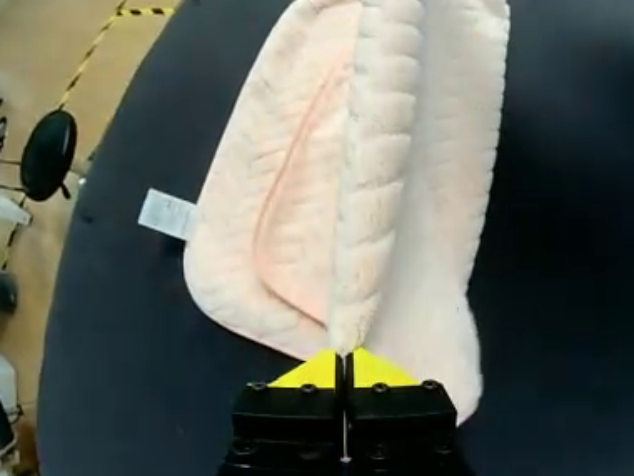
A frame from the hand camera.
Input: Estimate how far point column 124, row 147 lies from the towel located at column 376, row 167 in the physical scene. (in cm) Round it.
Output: Straight line: 29 cm.
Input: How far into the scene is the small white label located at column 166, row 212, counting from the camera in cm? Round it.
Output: I'd estimate 26 cm.
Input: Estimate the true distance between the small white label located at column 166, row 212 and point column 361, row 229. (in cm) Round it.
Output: About 19 cm apart.
